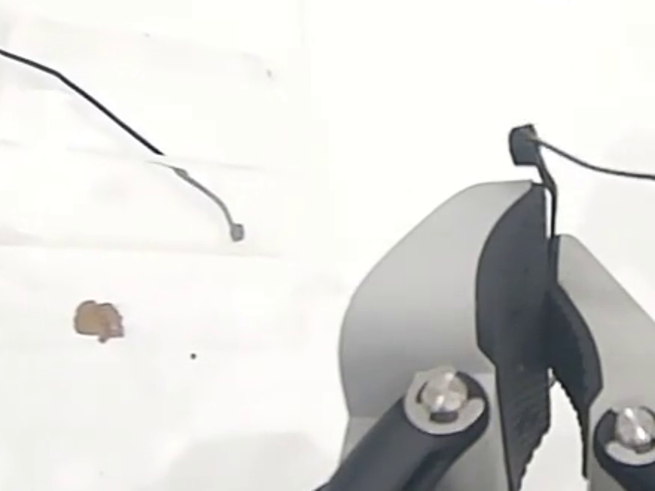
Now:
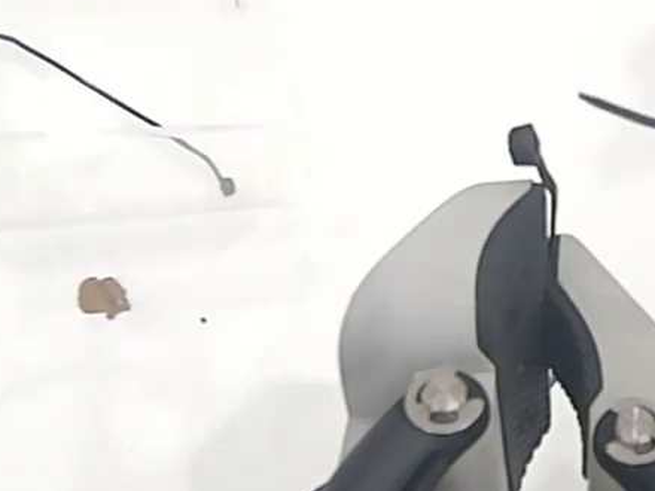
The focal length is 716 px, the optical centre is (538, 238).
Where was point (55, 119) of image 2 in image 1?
[84, 149]
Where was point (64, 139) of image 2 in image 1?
[89, 168]
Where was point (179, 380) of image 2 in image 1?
[163, 410]
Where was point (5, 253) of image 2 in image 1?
[12, 264]
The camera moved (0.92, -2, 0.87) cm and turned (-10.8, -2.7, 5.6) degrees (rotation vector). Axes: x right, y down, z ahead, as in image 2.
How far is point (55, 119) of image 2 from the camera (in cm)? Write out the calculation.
Same point in image 1: (84, 149)
Lens distortion: too large to triangulate
Depth ≈ 21.2 cm
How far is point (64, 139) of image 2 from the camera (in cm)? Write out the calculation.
Same point in image 1: (89, 168)
Lens distortion: too large to triangulate
Depth ≈ 21.1 cm
